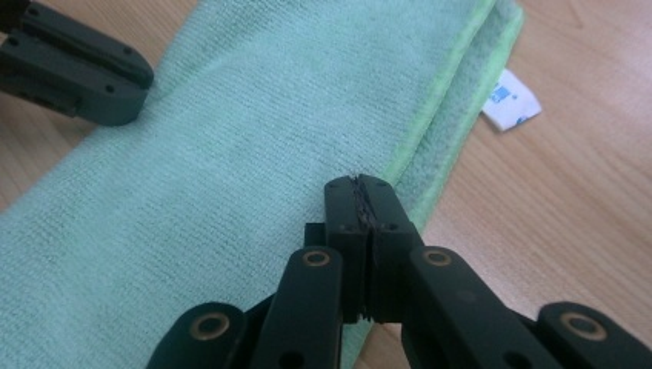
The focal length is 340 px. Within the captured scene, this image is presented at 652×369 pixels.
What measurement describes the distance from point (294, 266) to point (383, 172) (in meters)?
0.05

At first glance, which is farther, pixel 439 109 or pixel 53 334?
pixel 439 109

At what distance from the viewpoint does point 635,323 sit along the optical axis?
10.2 cm

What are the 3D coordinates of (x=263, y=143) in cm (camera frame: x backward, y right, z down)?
(-11.1, -2.1, -1.3)

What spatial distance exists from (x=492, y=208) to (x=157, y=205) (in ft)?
0.37

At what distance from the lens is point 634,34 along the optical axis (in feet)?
0.47

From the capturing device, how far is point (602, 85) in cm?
13.4

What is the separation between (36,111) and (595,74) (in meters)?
0.24

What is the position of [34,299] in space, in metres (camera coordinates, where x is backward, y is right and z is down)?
(-0.094, -0.082, 0.033)

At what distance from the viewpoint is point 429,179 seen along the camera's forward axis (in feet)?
0.34

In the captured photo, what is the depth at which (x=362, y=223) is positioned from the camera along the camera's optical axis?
78mm

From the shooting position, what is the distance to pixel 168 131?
0.12m

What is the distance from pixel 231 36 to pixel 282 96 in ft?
0.13

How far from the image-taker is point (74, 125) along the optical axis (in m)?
0.14

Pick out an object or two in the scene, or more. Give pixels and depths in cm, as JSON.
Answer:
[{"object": "cloth", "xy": [231, 154], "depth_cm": 11.1}, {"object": "white label", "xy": [511, 99], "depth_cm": 13.2}]

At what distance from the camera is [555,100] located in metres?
0.13

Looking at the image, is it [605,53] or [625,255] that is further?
[605,53]

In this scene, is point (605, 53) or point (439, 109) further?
point (605, 53)
